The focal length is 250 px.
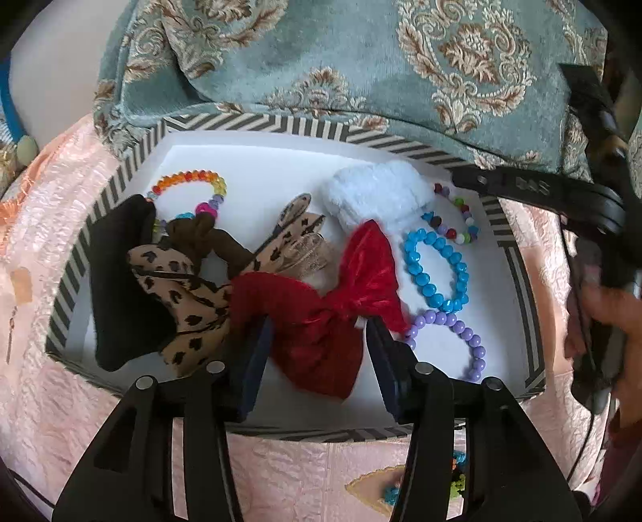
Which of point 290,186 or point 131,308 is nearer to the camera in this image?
point 131,308

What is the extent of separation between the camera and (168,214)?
16.3 cm

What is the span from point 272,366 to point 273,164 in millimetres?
162

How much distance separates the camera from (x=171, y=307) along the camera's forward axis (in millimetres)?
104

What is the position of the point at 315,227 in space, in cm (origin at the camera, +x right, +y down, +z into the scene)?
(-0.1, -2.1, 14.7)

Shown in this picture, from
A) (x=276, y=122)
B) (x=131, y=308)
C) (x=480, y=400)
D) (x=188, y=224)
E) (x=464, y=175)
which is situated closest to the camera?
(x=480, y=400)

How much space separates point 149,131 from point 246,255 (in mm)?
160

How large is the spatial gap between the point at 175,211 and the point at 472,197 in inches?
10.88

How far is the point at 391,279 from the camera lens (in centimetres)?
14.4

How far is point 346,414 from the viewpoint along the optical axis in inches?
4.67

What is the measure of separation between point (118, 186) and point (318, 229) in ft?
0.537

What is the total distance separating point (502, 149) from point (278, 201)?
0.326 meters

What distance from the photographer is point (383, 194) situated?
0.162m

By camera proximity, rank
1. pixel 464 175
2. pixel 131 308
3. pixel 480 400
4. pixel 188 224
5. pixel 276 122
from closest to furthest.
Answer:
pixel 480 400 → pixel 131 308 → pixel 188 224 → pixel 464 175 → pixel 276 122

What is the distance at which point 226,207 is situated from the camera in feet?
0.570

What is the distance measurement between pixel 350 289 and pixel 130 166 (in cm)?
20.0

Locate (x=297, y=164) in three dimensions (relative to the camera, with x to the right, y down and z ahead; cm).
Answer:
(-1.8, -8.7, 20.7)

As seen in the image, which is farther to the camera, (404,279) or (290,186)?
(290,186)

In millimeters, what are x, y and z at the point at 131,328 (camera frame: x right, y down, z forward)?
(-95, 33, 96)

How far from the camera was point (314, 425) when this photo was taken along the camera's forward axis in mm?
113

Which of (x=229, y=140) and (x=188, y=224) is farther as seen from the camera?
(x=229, y=140)

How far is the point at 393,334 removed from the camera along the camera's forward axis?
0.144 meters

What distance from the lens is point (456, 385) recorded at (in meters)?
0.069
